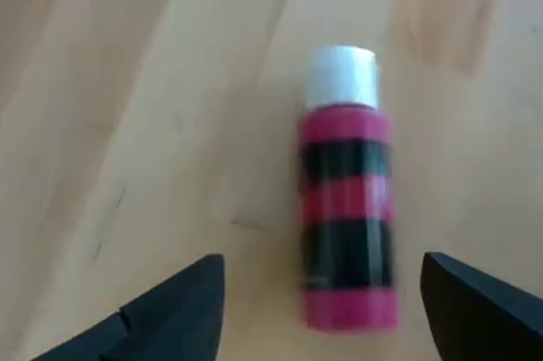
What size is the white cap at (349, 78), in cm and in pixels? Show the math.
Real size ~ 2.6 cm
Endpoints: (308, 78), (377, 78)
Apparent size = 377 - 308 = 69 px
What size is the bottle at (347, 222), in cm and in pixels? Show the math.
Real size ~ 10.0 cm
Endpoints: (342, 46), (351, 330)
Apparent size = sqrt((351 - 342)**2 + (330 - 46)**2) = 284 px
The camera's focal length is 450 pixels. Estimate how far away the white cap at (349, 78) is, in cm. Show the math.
Depth = focal length * real size / apparent size = 450 * 2.6 / 69 = 17.0 cm
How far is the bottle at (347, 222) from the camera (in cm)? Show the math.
Depth = focal length * real size / apparent size = 450 * 10.0 / 284 = 15.8 cm
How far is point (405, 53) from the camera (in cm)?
19.5
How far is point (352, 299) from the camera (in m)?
0.145
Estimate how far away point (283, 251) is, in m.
0.177
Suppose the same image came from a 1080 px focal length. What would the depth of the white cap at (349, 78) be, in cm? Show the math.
Depth = focal length * real size / apparent size = 1080 * 2.6 / 69 = 40.7 cm
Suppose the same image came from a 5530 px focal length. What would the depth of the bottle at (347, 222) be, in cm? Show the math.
Depth = focal length * real size / apparent size = 5530 * 10.0 / 284 = 194.7 cm
